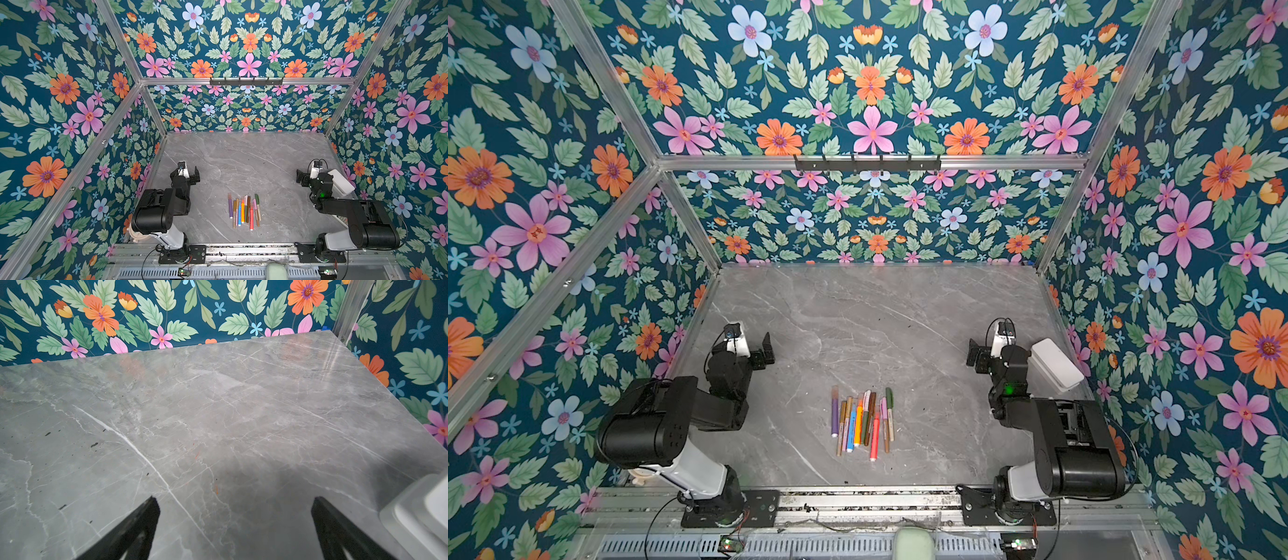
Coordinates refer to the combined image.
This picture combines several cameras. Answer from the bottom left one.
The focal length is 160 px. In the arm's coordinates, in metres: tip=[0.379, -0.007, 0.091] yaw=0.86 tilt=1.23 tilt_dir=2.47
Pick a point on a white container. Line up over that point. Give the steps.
White container: at (417, 513)
Going straight down, the gripper lands at: (240, 530)
Offset right in the picture ≈ 0.144 m
Offset up in the picture ≈ 0.003 m
Picture right, in the arm's axes = (cos(yaw), sin(yaw)) = (cos(0.86), sin(0.86)) = (0.652, 0.758)
Picture up, in the arm's axes = (-sin(yaw), cos(yaw)) = (-0.758, 0.652)
Move = offset right * picture right + offset up * picture up = 0.144 * (0.652, 0.758) + 0.003 * (-0.758, 0.652) = (0.092, 0.111) m
New position = tip + move = (0.379, -0.007) + (0.092, 0.111) = (0.471, 0.104) m
Distance to move = sqrt(0.092^2 + 0.111^2) = 0.144 m
Already lined up (within 0.02 m)? 0.144 >= 0.02, so no
